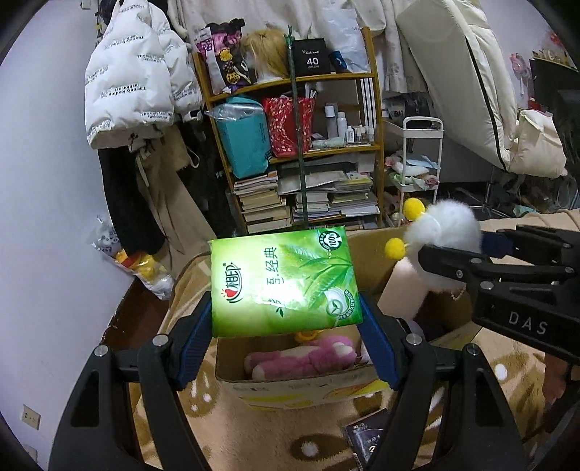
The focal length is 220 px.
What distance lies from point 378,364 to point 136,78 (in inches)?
28.73

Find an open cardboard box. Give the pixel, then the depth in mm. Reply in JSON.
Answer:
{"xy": [301, 384], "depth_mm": 127}

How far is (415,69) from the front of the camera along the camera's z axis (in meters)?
0.72

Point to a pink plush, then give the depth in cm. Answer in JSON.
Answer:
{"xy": [301, 359], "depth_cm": 17.7}

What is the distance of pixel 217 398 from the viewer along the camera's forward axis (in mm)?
213

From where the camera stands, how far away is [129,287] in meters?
0.91

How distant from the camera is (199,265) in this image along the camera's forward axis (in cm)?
45.4

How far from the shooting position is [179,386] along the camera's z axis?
58 mm

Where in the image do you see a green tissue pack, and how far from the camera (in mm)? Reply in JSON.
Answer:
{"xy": [285, 281], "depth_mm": 101}

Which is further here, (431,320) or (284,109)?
(284,109)

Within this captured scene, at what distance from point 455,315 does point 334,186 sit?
0.85 meters

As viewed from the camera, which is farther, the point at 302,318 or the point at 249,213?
the point at 249,213

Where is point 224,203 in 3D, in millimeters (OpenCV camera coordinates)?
(-291, -151, 1006)

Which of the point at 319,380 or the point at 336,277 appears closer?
the point at 336,277

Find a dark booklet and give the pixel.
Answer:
(366, 435)

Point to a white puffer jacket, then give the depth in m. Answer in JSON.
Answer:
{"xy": [131, 76], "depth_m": 0.375}

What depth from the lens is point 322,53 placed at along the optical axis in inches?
25.18

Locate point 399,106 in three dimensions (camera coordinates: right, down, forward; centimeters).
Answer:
(44.6, -51.0, 69.3)

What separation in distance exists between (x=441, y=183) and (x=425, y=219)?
1.45 m

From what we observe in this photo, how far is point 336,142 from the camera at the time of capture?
86.0cm

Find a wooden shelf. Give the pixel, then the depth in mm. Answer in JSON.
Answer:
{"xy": [338, 150], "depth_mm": 858}

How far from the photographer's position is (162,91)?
459 mm

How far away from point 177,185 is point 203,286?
0.59 metres
